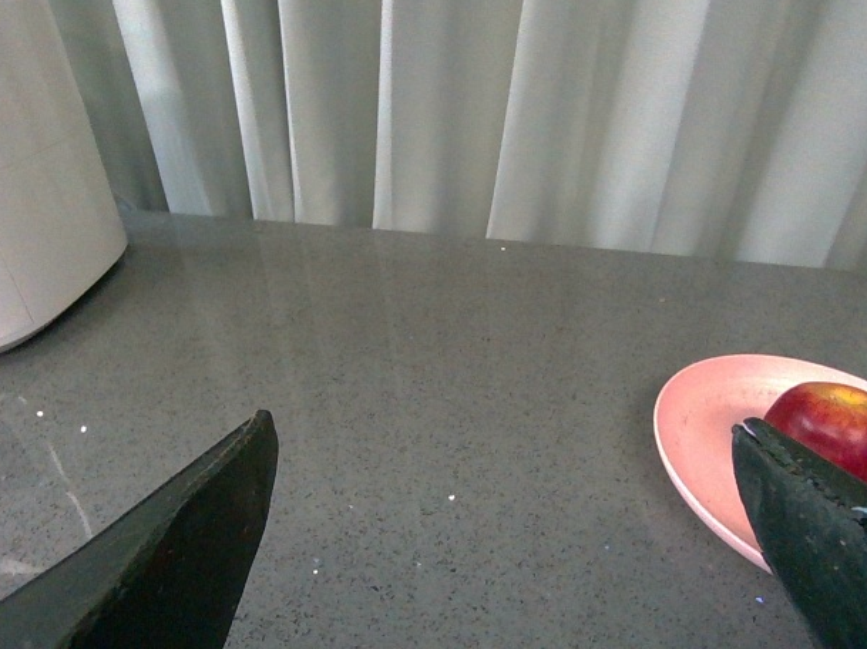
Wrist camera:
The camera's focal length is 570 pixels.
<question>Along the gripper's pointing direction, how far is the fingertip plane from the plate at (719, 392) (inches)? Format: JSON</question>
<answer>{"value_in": 11.6}</answer>
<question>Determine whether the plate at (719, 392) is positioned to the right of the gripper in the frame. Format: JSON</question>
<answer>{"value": true}</answer>
